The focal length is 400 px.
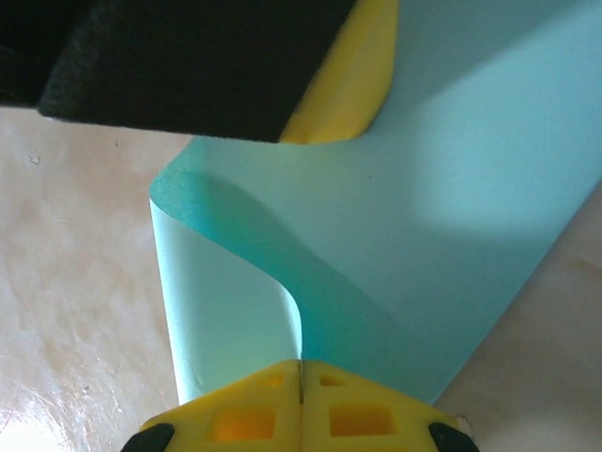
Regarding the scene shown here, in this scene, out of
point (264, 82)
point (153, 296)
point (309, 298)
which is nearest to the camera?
point (264, 82)

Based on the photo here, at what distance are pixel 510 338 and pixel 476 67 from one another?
0.062 meters

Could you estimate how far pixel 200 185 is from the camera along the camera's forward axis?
0.122 metres

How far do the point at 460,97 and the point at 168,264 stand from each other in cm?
9.4

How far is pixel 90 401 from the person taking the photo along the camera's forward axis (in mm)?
138

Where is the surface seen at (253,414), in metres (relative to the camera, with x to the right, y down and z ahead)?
(-0.009, 0.034, 0.071)

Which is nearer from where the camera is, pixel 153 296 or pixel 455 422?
pixel 455 422

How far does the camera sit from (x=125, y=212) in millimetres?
138

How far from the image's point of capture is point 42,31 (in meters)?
0.052

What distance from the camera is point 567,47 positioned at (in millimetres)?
85

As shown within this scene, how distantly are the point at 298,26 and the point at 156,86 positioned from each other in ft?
0.077

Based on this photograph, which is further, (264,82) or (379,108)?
(379,108)

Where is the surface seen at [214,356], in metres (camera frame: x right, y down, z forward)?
(-0.025, 0.037, 0.113)

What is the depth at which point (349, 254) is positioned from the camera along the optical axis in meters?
0.101

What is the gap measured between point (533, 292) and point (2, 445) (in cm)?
19.9

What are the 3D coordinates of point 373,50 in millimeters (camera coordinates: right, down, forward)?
(13, -32, 74)

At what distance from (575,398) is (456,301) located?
0.029 m

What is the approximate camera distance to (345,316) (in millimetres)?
100

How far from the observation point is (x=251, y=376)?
8.2cm

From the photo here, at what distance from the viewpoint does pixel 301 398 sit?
0.072 metres

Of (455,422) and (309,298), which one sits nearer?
(455,422)

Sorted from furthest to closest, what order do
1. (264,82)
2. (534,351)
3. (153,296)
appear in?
(153,296)
(534,351)
(264,82)

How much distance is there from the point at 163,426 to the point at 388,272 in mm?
58
